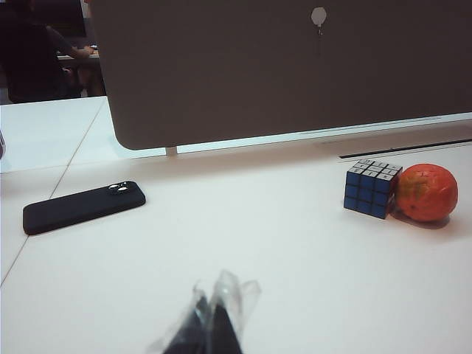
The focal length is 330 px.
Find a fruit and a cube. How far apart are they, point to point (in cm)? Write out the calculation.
Fruit: at (426, 191), depth ≈ 40.7 cm
Cube: at (371, 180), depth ≈ 44.1 cm
Gap in the image plane ≈ 5.5 cm
Depth gap = 44.1 - 40.7 = 3.4 cm
Straight-line distance = sqrt(gap in the image plane^2 + depth gap^2) = sqrt(5.5^2 + 3.4^2) = 6.5 cm
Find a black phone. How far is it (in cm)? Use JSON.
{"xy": [48, 215], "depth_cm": 47.1}
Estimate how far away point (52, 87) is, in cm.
264.3
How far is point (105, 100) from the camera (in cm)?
123.5
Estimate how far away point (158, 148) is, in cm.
68.2
